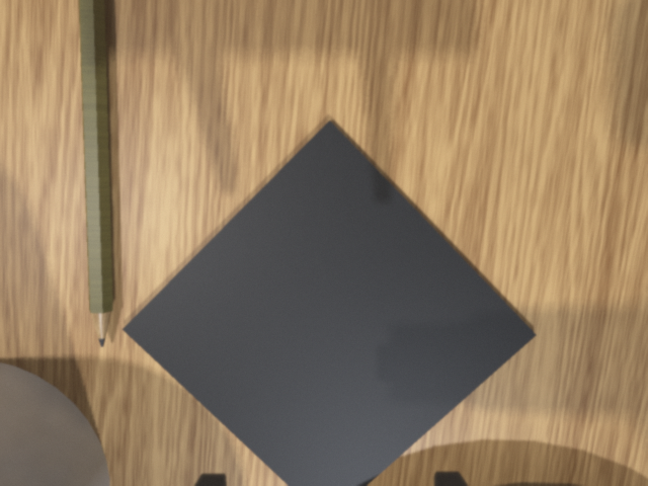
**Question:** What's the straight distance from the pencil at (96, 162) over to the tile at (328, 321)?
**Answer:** 0.088 m

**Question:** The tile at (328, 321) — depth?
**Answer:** 0.178 m

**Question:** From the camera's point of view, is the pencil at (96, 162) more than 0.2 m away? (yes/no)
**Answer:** No

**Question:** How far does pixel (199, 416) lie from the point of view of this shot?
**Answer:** 0.187 m

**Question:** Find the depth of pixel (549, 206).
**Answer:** 0.174 m

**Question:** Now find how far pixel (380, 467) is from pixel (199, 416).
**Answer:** 0.064 m

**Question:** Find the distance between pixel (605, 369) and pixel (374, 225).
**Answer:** 0.092 m

